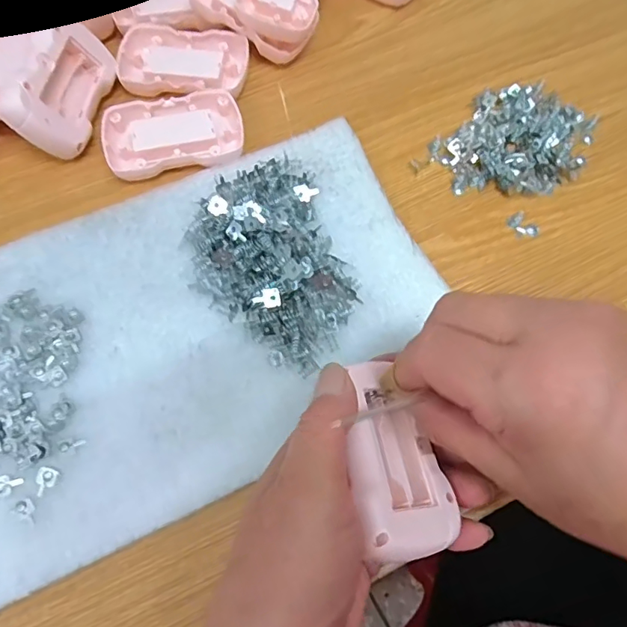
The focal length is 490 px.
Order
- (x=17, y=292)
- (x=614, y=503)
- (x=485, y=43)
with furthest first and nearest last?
(x=485, y=43), (x=17, y=292), (x=614, y=503)

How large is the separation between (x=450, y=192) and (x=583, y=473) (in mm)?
216

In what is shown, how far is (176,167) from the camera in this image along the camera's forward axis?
0.324 meters

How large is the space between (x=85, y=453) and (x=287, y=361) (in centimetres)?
11.5

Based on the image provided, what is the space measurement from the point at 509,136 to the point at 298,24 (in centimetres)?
16.7

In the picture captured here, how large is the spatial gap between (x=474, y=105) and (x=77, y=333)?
30.7 centimetres

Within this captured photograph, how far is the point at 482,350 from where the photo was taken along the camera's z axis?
7.04 inches

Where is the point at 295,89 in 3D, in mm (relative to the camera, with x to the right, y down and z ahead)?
(-13, -163, 361)

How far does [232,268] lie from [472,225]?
0.519ft

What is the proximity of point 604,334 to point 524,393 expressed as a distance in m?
0.040

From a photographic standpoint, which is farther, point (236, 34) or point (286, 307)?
point (236, 34)

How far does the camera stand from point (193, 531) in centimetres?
24.9

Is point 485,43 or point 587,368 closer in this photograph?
point 587,368

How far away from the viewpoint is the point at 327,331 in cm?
27.7

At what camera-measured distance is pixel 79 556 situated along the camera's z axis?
24.0 cm

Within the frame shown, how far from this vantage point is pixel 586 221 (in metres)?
0.328

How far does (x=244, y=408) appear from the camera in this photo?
0.874 ft

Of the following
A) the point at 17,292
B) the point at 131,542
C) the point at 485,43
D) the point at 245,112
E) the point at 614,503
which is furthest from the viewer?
the point at 485,43

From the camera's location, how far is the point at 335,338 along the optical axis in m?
0.277

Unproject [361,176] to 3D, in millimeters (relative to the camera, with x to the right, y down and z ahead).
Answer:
(31, -89, 321)

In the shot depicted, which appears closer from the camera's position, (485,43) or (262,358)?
(262,358)

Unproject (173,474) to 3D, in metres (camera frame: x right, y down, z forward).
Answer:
(-0.072, 0.083, 0.254)

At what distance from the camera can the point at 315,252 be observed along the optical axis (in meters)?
0.287
